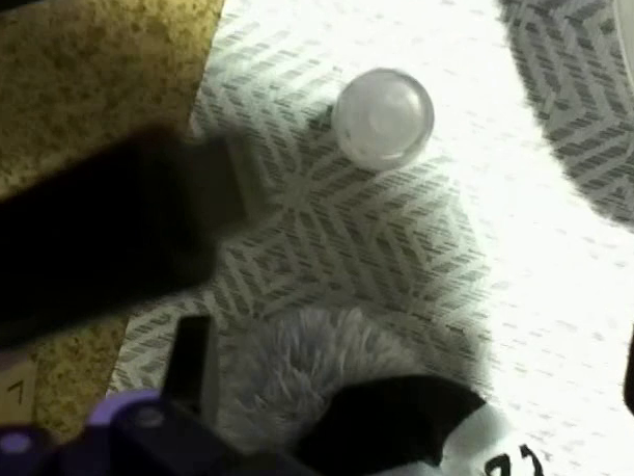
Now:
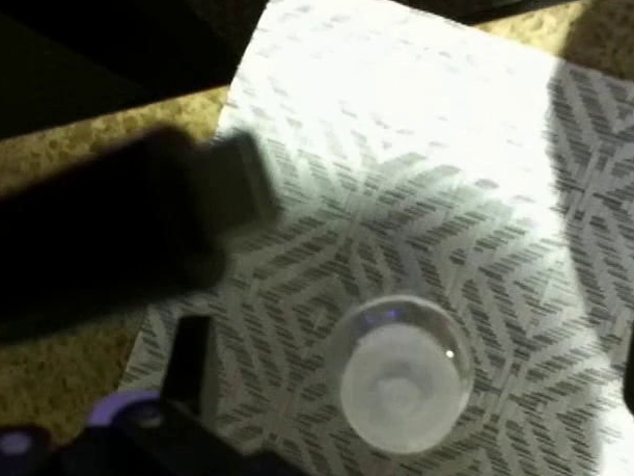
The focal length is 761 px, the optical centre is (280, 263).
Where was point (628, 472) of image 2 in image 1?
[557, 215]
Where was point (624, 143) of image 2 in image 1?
out of view
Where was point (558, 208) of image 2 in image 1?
[502, 18]
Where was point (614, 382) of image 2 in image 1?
[546, 149]
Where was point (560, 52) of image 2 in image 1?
out of view
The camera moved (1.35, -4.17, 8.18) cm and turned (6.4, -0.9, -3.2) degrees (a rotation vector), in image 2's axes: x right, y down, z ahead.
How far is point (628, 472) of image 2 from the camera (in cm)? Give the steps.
Match in image 1: (557, 215)
Lens distortion: small
With the camera's turn undone = (557, 215) rotated by (-6.4, 0.9, 3.2) degrees = (571, 316)
Disparity in y = 316 − 472 = -156 px
Pixels from centre = 316 − 263 = 53 px
Depth = (focal length × move down − pixels from centre × move ahead) / disparity = (761 × (-4.17) − 53 × 8.18) / (-156) = (-3173.37 − 433.54) / (-156) = -3606.91 / (-156) = 23.1 cm
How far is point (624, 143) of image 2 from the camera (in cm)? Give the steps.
Match in image 1: out of view, so can't triangulate
Depth ≈ 23.1 cm
